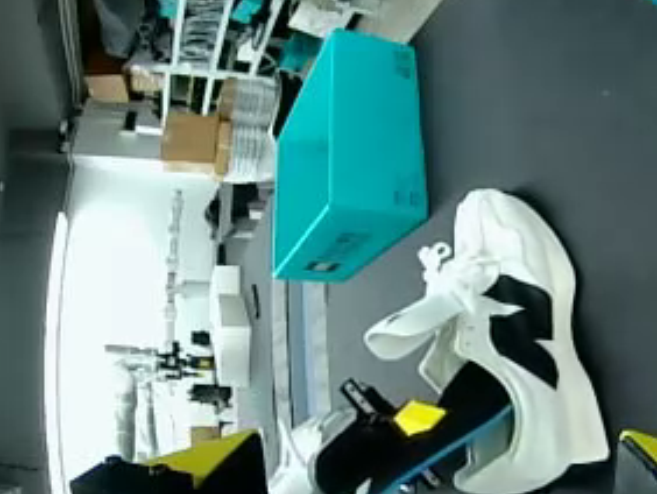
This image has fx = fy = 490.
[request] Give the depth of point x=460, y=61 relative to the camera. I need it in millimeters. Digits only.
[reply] 595
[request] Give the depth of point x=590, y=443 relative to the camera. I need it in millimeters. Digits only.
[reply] 321
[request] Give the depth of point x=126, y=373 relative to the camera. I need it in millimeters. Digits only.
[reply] 1706
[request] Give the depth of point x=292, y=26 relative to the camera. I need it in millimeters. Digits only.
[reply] 3531
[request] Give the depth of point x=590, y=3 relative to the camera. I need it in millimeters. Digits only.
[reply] 371
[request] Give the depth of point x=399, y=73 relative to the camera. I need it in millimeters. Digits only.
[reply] 706
